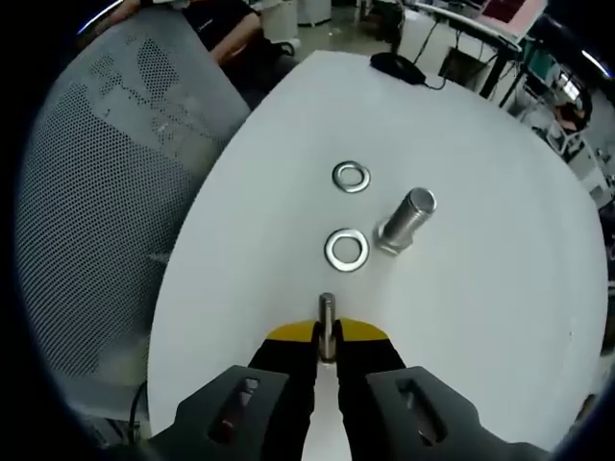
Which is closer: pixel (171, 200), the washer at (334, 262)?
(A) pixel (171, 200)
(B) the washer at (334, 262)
(B) the washer at (334, 262)
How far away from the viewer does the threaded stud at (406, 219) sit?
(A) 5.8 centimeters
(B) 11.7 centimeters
(B) 11.7 centimeters
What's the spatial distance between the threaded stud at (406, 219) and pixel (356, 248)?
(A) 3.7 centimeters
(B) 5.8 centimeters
(B) 5.8 centimeters
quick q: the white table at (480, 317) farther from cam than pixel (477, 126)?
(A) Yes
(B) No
(B) No
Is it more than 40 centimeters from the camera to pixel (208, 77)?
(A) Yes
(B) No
(B) No
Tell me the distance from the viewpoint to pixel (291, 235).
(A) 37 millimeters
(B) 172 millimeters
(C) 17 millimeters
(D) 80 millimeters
(B) 172 millimeters
